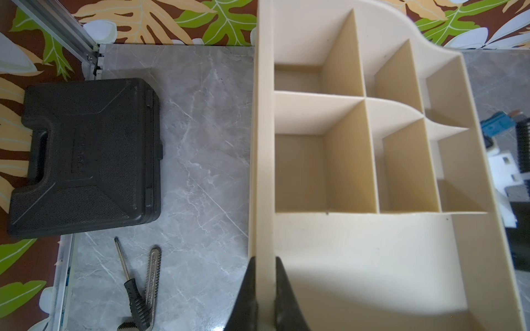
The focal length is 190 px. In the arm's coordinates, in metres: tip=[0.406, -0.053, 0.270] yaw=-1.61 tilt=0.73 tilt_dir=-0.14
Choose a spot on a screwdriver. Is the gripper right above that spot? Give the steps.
Screwdriver: pixel (137, 302)
Going straight down, the gripper lands at: (251, 230)
Gap right in the picture ≈ -0.177 m
Gap up in the picture ≈ -0.098 m
Picture right, in the arm's axes = (cos(yaw), sin(yaw)) = (cos(-1.61), sin(-1.61)) = (-0.039, -0.999)
Picture up, in the arm's axes = (-sin(yaw), cos(yaw)) = (0.999, -0.039)
Move = gap right × picture right + gap up × picture up = -0.177 × (-0.039, -0.999) + (-0.098) × (0.999, -0.039) = (-0.091, 0.181) m
Target = tip + move = (0.406, -0.053) + (-0.091, 0.181) = (0.315, 0.128) m
Distance to move = √((-0.091)² + 0.181²) = 0.203 m
Lined up (within 0.02 m)? 0.203 ≥ 0.02, so no
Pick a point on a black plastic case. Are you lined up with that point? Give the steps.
Black plastic case: pixel (92, 122)
Going straight down, the gripper lands at: (251, 230)
Gap right in the picture ≈ -0.257 m
Gap up in the picture ≈ 0.161 m
Picture right, in the arm's axes = (cos(yaw), sin(yaw)) = (cos(-1.61), sin(-1.61)) = (-0.039, -0.999)
Picture up, in the arm's axes = (-sin(yaw), cos(yaw)) = (0.999, -0.039)
Move = gap right × picture right + gap up × picture up = -0.257 × (-0.039, -0.999) + 0.161 × (0.999, -0.039) = (0.171, 0.250) m
Target = tip + move = (0.406, -0.053) + (0.171, 0.250) = (0.577, 0.197) m
Distance to move = √(0.171² + 0.250²) = 0.303 m
Lined up (within 0.02 m)? 0.303 ≥ 0.02, so no
